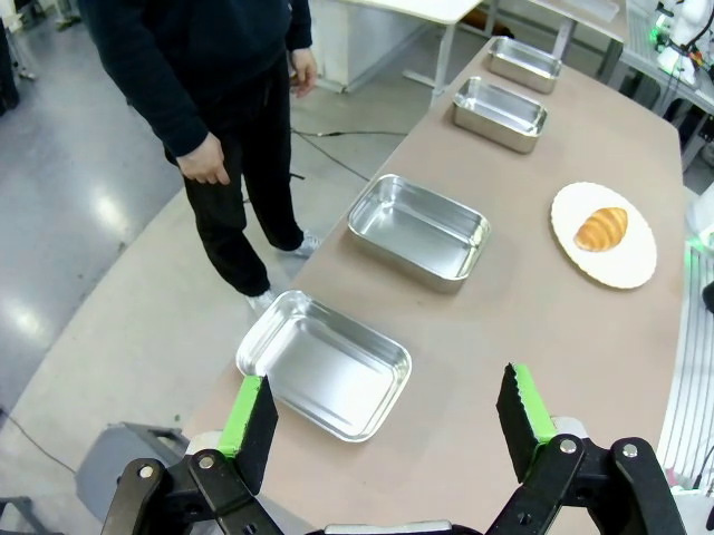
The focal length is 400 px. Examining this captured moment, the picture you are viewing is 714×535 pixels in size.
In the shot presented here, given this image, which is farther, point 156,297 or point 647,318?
point 156,297

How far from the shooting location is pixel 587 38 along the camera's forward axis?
269.3 centimetres

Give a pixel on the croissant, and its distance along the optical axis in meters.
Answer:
(601, 229), 0.582 meters

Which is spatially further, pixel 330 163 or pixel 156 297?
pixel 330 163

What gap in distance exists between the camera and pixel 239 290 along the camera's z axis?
145.1cm

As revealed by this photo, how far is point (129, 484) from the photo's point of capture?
0.079m

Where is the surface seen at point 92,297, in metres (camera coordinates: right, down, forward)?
(-1.182, 0.105, 1.539)

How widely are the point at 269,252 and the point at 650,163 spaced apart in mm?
1385

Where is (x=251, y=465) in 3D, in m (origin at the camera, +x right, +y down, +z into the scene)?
(-0.031, 0.056, 0.107)

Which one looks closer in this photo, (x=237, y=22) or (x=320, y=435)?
(x=320, y=435)

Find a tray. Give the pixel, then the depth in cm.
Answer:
(325, 363), 50.4 cm

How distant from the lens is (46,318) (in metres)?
1.472

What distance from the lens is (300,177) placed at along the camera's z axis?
185.5 cm

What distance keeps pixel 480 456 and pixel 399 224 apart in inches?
13.99

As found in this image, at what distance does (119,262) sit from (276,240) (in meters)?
0.787

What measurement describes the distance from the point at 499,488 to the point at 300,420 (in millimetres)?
260

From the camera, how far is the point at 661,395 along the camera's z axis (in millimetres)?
479

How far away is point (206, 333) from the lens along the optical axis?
4.879 feet

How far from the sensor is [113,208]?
1.778 metres
